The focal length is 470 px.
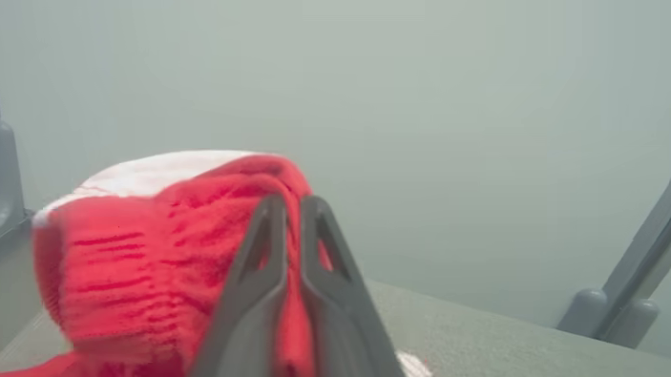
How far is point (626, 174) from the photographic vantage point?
0.60 metres

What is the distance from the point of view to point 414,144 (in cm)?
62.5

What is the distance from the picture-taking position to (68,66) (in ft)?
2.15

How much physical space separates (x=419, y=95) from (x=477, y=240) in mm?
228

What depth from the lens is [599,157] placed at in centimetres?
59.5

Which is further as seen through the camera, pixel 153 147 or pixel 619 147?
pixel 153 147

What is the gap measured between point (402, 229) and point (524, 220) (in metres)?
0.16

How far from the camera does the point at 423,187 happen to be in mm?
651

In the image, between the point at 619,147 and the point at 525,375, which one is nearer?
the point at 525,375

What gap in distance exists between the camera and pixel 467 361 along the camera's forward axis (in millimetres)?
333

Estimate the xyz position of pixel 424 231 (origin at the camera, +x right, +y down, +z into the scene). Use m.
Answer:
(0.127, 0.062, 0.683)

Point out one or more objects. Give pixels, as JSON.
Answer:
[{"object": "red waistband", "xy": [141, 260]}]

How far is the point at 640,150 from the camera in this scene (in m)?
0.58

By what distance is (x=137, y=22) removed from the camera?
608mm

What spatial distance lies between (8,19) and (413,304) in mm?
682

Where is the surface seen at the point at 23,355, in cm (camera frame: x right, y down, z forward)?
(-18.1, 9.8, 26.0)

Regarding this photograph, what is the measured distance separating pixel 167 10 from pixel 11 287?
1.767 ft
